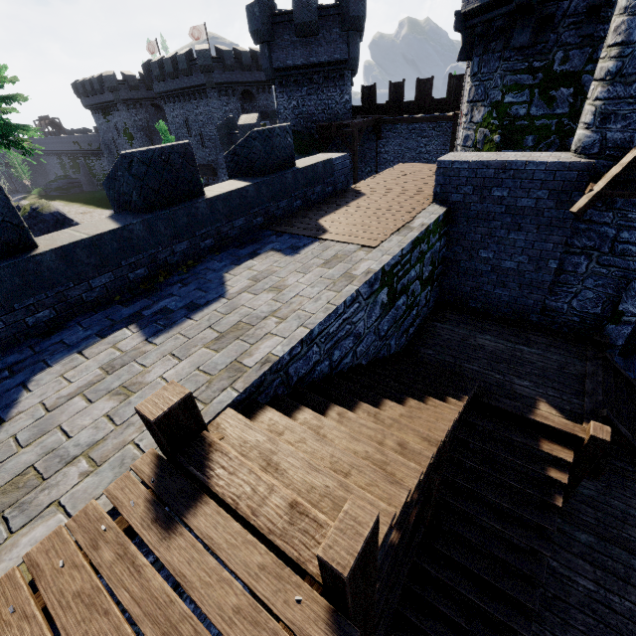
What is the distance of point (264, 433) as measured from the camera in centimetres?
289

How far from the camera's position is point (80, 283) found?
16.1 feet

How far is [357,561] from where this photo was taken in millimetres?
1535

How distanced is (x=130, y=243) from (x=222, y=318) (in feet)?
7.58

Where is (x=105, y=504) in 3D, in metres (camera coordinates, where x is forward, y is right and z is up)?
(2.49, -1.66, -1.46)

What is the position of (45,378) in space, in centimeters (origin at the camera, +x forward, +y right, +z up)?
(379, -326, -72)

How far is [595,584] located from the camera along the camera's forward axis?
634 cm

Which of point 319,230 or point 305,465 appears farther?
point 319,230

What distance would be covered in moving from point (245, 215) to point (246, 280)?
2.41 metres

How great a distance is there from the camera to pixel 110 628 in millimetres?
1745

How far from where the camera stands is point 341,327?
15.7 feet

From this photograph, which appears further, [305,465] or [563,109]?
[563,109]

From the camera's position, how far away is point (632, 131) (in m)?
5.68

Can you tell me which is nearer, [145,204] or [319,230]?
[145,204]

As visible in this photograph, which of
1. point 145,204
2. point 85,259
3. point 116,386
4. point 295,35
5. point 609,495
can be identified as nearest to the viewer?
point 116,386

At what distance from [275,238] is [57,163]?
95826 mm

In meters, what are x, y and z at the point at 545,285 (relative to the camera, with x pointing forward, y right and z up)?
(7.64, 5.46, 0.78)

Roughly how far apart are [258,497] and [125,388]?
2253mm

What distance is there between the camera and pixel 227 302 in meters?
4.91

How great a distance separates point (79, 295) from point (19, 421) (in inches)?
90.1

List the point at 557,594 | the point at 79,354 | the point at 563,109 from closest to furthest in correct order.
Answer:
the point at 79,354, the point at 557,594, the point at 563,109

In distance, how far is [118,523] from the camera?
226 centimetres

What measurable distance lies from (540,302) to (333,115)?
19.9 metres
